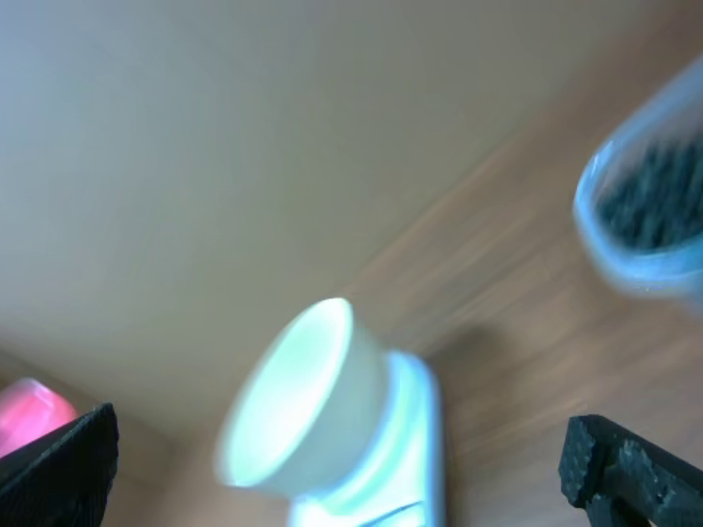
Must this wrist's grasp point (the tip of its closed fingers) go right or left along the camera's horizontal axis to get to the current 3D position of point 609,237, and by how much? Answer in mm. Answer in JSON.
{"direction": "right", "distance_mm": 124}

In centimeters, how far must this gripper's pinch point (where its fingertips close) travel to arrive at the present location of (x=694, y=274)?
17.0

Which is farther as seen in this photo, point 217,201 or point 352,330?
point 217,201

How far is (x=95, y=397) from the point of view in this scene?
1.008 m

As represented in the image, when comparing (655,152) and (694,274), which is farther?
(655,152)

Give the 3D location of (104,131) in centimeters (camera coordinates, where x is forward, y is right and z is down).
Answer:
(63.9, -33.6, -18.0)

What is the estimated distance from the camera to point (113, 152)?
2.160 ft

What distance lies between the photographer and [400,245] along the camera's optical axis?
25.45 inches

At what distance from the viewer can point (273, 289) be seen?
30.21 inches

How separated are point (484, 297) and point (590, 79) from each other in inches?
10.41

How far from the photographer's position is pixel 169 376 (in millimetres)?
935

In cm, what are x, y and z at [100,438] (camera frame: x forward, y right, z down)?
(8.9, -4.8, 3.3)

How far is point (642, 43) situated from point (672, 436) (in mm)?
387

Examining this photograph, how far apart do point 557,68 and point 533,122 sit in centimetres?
6.2

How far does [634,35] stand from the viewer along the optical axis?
467 mm

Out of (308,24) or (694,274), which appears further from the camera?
(308,24)

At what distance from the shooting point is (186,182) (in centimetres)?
67.1

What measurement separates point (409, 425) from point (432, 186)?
36.0 cm

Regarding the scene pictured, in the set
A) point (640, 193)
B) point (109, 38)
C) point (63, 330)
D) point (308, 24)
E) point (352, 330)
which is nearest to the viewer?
point (640, 193)

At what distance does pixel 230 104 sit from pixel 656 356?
52.9 centimetres

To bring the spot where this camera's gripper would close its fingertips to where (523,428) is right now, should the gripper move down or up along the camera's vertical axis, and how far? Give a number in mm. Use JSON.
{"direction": "down", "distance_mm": 69}

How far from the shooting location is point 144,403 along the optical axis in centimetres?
99.8

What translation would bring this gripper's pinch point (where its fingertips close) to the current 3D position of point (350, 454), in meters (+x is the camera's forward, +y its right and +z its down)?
(0.236, 0.000, 0.099)

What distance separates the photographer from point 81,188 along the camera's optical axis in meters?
0.698

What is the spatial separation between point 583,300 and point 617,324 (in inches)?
1.38

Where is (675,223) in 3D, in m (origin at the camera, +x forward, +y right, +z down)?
(0.211, 0.144, -0.018)

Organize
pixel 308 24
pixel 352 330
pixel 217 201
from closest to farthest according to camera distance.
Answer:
pixel 352 330 < pixel 308 24 < pixel 217 201
